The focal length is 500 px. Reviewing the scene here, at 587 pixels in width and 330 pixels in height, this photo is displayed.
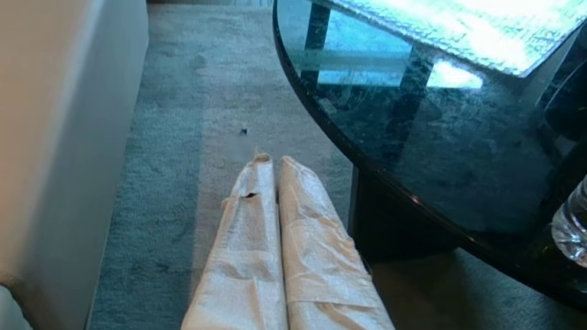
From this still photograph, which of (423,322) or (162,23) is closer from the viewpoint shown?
(423,322)

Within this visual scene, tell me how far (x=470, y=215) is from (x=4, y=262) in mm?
420

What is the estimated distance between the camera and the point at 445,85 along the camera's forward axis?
1.971ft

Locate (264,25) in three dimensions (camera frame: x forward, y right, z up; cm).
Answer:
(151.9, -9.4, 41.6)

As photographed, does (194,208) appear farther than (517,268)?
Yes

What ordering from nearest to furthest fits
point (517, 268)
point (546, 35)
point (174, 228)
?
point (517, 268) < point (546, 35) < point (174, 228)

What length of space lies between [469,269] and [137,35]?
2.568ft

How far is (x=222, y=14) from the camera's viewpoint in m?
1.545

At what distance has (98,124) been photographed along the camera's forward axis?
0.663 meters

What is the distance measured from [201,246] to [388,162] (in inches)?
21.23

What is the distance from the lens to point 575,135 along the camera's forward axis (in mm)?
557

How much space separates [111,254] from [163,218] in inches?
4.98

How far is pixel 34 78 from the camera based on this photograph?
1.798 ft

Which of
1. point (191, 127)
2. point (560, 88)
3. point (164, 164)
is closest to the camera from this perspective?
point (560, 88)

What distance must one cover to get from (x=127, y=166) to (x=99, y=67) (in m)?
0.435

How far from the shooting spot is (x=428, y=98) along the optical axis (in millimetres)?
580

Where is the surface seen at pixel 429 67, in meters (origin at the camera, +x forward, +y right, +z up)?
(0.624, 0.158, 0.114)

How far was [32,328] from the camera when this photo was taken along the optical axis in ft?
1.498

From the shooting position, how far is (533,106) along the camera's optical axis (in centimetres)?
58.6

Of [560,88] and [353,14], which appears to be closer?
[560,88]

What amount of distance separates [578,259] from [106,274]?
73.9 centimetres

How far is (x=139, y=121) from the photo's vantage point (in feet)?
3.854

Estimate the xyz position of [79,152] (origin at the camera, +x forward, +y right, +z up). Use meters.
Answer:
(0.572, -0.261, 0.015)
